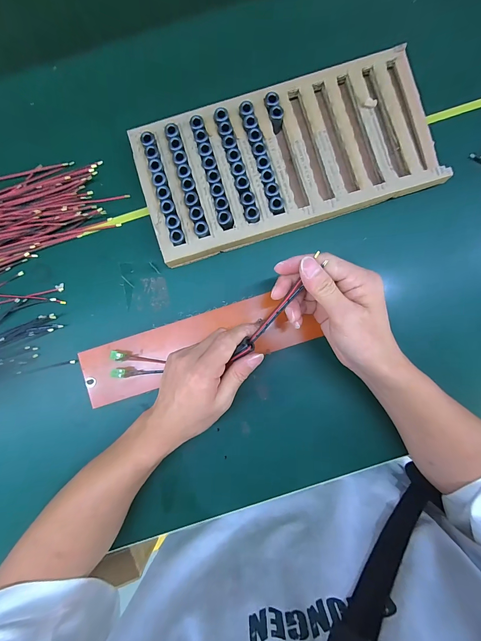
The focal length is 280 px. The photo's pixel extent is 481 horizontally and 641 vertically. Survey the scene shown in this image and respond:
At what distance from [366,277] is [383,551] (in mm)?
235

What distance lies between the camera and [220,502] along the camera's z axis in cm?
35.1

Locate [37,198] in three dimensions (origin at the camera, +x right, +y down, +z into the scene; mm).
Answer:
(-262, -158, 366)

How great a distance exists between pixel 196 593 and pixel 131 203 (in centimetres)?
42.2

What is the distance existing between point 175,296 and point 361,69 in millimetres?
363

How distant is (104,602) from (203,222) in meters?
0.419

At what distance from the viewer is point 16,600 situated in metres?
0.260

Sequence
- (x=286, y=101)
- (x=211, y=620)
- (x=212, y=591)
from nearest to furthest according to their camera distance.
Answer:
(x=211, y=620) → (x=212, y=591) → (x=286, y=101)

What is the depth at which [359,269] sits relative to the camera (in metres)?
0.254

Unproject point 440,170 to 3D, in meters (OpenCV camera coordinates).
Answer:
(0.242, -0.182, 0.344)

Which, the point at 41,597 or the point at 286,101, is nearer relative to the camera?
the point at 41,597

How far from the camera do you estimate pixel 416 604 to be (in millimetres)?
190

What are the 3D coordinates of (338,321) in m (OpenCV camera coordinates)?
(0.087, 0.001, 0.251)

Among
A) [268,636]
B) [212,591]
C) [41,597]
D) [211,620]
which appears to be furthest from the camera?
[41,597]

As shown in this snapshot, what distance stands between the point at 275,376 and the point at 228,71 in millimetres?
450

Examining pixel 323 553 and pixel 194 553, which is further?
pixel 194 553

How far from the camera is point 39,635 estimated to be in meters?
0.234

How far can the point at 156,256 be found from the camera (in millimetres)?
369

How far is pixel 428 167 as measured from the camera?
0.348 metres

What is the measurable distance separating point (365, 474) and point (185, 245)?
0.367m

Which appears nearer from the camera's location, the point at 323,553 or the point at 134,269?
the point at 323,553

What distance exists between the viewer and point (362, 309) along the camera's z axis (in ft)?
0.812

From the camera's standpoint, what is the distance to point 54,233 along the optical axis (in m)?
0.369
